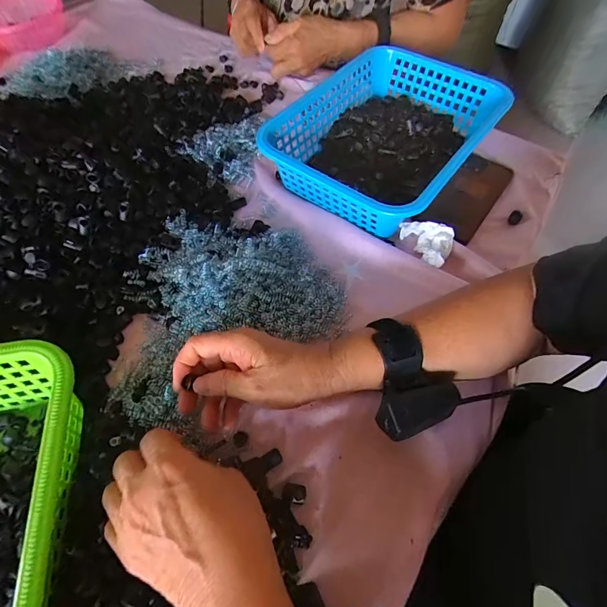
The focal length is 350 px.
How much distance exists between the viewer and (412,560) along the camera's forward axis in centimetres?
26.9

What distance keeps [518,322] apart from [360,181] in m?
0.273

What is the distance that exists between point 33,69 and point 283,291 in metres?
0.627

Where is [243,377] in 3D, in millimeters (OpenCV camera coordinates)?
(-48, 59, 282)

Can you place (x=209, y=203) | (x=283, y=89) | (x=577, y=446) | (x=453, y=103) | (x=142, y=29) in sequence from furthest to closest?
(x=142, y=29) > (x=283, y=89) > (x=453, y=103) > (x=209, y=203) > (x=577, y=446)

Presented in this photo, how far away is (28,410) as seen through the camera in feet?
1.065

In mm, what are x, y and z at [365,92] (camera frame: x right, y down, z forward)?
(95, -324, 544)

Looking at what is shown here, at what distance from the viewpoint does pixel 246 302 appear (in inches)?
14.36

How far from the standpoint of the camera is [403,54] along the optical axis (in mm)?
524

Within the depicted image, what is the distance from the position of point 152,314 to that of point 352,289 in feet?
0.738

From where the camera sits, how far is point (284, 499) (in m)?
0.294

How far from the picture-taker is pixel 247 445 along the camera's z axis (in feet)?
1.051

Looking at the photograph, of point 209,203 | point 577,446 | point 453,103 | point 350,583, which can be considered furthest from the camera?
point 453,103

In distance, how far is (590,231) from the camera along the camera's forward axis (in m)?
1.294

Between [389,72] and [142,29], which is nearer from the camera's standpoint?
[389,72]

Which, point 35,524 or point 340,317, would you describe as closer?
point 35,524

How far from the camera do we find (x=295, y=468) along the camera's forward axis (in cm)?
30.8

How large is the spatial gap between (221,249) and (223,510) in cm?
27.7

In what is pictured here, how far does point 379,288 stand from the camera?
407mm

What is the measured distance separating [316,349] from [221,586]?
0.165 m

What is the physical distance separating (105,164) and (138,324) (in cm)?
18.4

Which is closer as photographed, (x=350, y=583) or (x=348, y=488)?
(x=350, y=583)

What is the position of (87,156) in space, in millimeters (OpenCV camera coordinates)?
(-240, -163, 393)
